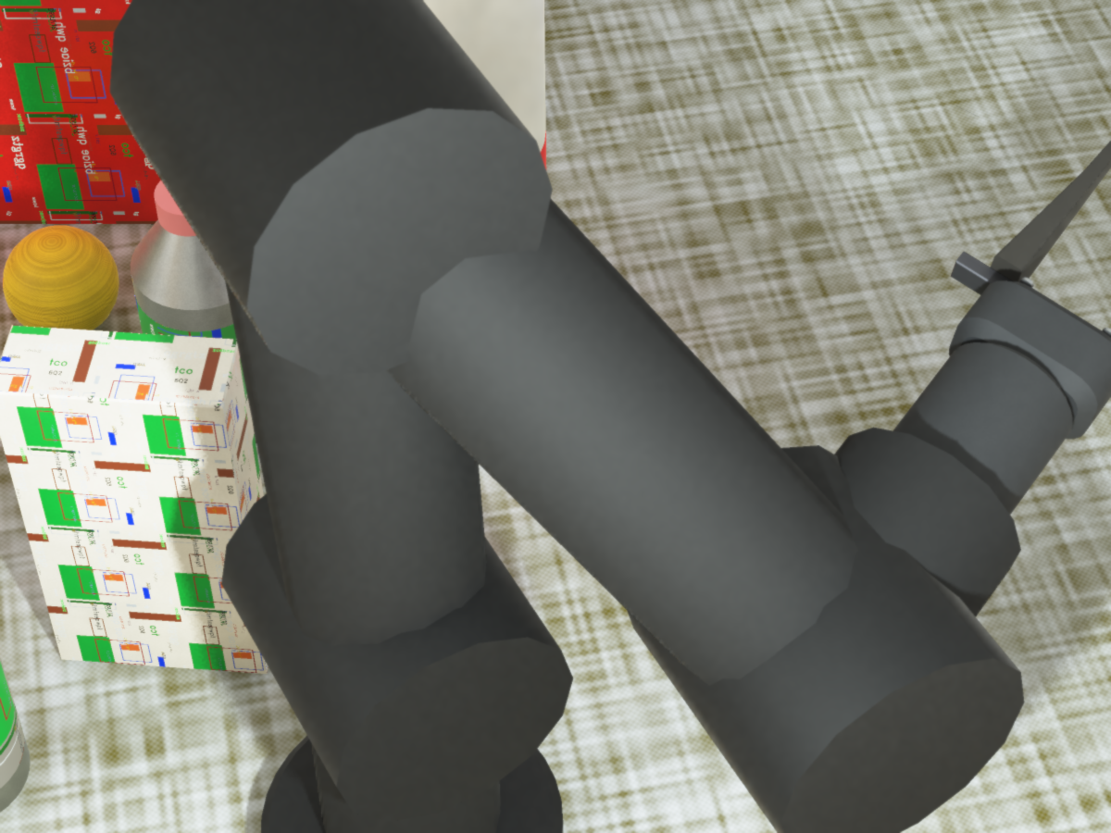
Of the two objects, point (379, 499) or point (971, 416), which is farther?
point (971, 416)

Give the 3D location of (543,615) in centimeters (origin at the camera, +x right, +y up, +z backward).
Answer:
(-0.6, -9.1, -107.5)

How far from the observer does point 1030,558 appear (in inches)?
43.12

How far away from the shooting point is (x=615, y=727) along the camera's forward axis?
40.71 inches

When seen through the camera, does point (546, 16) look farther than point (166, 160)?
Yes

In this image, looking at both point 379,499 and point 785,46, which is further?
point 785,46

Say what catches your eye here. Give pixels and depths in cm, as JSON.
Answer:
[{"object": "box", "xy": [132, 490], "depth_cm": 96.4}]

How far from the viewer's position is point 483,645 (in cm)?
81.2

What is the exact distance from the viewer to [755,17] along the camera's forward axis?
4.461 feet

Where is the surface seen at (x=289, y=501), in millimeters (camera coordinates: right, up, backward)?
(-87, -28, -773)

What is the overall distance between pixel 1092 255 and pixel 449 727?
0.539m

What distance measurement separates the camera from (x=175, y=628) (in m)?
1.034

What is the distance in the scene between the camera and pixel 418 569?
790 mm

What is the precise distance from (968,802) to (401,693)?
0.312 metres

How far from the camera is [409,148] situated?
2.078 feet

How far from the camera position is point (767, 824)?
3.284ft

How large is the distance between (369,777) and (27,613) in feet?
0.993

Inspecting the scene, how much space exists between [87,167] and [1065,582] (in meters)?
0.533
